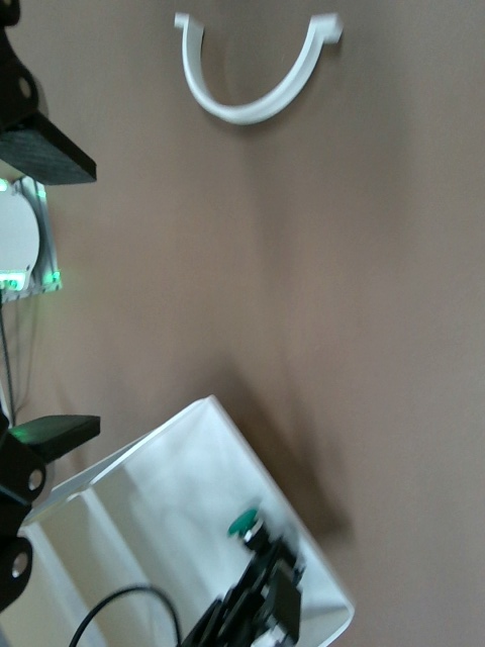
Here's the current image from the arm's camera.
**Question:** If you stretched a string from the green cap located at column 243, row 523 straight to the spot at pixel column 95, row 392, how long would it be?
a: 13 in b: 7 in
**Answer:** a

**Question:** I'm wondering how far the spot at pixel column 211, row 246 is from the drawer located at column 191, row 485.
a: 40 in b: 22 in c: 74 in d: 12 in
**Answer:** d

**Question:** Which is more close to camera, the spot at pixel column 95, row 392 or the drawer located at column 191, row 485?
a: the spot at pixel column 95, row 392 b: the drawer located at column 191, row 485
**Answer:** b

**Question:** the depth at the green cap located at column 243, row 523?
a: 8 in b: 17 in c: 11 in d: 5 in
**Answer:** b

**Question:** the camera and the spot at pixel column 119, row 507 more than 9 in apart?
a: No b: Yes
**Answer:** b

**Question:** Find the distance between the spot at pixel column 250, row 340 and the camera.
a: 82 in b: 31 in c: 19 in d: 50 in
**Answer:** c

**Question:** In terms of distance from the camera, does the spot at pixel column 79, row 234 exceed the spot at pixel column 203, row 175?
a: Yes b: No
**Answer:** a

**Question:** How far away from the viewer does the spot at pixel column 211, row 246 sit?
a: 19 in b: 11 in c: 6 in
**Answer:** a

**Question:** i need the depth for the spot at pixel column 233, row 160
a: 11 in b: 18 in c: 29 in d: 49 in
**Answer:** b

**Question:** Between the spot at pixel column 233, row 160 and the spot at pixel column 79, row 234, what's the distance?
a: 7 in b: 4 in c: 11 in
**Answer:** c

